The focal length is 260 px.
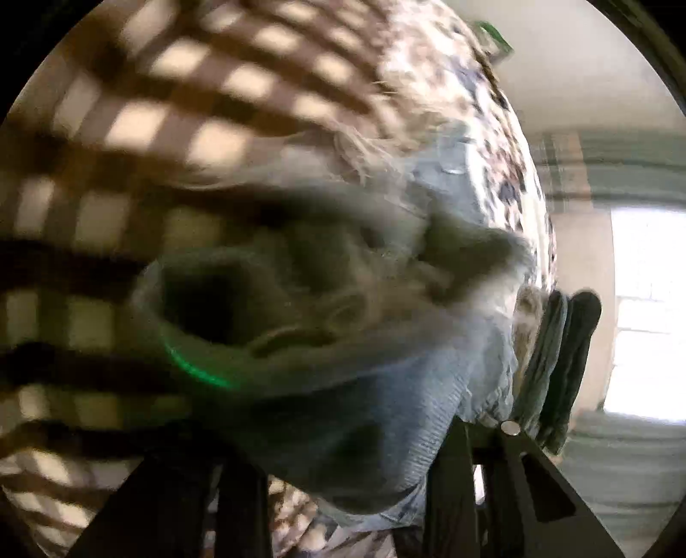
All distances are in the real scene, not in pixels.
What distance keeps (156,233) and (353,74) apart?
0.159 metres

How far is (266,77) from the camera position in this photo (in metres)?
0.099

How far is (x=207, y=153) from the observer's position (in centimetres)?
8.9

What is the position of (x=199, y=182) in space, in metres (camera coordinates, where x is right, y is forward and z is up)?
(-0.059, 0.089, 0.044)

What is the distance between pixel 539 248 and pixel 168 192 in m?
0.897

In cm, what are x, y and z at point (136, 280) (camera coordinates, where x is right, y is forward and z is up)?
(-7.8, 7.6, 0.4)

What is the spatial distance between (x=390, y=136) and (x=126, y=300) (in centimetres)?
18.2

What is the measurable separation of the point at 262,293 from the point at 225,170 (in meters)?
0.061

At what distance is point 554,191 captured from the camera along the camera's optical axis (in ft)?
4.232

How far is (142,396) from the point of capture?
6.8 cm

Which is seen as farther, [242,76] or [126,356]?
[242,76]

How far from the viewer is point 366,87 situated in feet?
0.474

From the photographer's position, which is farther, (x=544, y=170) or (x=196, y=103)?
(x=544, y=170)

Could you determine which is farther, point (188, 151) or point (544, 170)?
point (544, 170)

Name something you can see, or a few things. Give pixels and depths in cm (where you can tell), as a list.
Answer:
- bright window (648, 309)
- checked brown blanket (172, 107): 7.3 cm
- floral cover (450, 86)

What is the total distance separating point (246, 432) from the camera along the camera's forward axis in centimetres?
6.1

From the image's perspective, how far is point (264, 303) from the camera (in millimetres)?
75

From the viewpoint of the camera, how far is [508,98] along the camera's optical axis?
120.4 cm
